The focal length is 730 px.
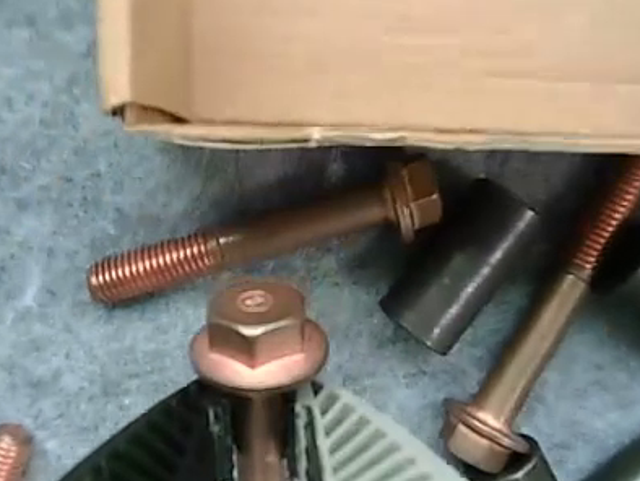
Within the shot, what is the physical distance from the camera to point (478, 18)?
0.154 metres

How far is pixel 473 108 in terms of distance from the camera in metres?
0.156

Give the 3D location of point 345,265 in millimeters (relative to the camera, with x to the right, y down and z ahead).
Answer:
(6, 6, 163)

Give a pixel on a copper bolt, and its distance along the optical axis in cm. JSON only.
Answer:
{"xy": [260, 381], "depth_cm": 11.1}

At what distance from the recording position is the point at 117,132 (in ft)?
0.507

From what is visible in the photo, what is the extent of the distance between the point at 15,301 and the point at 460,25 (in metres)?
0.111

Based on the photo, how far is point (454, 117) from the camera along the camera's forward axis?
0.156 m

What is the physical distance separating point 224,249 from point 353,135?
0.179 ft

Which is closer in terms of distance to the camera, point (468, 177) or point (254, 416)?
point (254, 416)

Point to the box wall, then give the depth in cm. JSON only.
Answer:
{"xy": [441, 23], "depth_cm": 15.3}

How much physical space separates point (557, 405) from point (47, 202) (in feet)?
0.408

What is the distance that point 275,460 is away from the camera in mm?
123

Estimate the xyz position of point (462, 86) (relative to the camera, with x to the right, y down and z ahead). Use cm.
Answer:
(2.9, -3.2, 15.5)

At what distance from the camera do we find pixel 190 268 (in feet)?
0.502

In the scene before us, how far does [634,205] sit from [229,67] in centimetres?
9.0

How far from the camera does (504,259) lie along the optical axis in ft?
0.494

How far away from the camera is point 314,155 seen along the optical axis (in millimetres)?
159

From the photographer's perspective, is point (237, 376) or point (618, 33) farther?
point (618, 33)

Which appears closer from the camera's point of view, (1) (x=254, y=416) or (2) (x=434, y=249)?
(1) (x=254, y=416)
